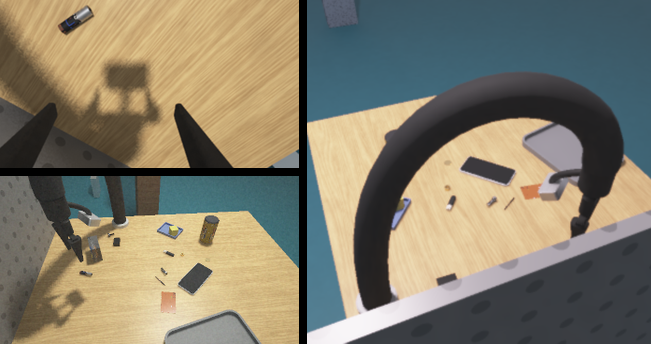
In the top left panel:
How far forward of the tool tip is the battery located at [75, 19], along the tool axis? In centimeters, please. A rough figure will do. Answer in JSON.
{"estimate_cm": 16}
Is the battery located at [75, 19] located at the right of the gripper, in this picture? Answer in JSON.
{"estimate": false}
